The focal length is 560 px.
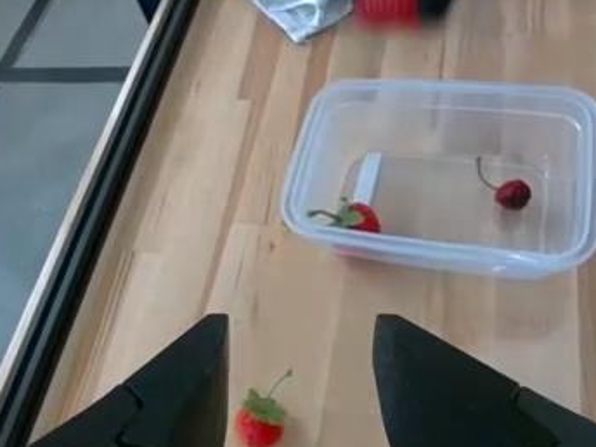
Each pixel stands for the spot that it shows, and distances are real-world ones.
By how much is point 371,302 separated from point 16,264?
1443 mm

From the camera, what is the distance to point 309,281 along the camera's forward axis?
0.364 m

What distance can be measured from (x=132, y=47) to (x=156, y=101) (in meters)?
1.611

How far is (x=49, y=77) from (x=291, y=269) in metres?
1.876

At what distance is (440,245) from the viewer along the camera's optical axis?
329 millimetres

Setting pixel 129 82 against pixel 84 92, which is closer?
pixel 129 82

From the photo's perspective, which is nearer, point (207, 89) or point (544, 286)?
point (544, 286)

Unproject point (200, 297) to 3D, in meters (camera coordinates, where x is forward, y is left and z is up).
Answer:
(0.373, 0.066, -0.050)

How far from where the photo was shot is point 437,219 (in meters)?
0.371

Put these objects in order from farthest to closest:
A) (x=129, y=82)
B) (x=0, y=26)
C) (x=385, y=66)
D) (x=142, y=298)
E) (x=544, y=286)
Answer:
(x=0, y=26)
(x=129, y=82)
(x=385, y=66)
(x=142, y=298)
(x=544, y=286)

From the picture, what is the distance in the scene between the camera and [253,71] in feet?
1.560

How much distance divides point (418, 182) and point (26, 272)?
139.5cm

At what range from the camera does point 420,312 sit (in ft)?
1.117

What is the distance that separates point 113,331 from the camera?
37.1 cm

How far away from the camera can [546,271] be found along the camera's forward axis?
32.0 cm

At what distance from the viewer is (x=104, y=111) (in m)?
1.781

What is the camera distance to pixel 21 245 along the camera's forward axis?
155.2cm

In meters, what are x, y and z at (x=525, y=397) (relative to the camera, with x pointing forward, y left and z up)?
(0.073, -0.029, -0.023)

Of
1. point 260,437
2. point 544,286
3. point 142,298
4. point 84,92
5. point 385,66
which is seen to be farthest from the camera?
point 84,92

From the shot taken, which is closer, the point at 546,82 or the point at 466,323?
the point at 466,323

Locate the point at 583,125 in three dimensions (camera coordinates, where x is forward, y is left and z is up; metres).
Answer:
(0.373, -0.182, 0.062)

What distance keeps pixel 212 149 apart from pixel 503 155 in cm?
21.1

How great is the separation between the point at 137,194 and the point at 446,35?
0.272 m
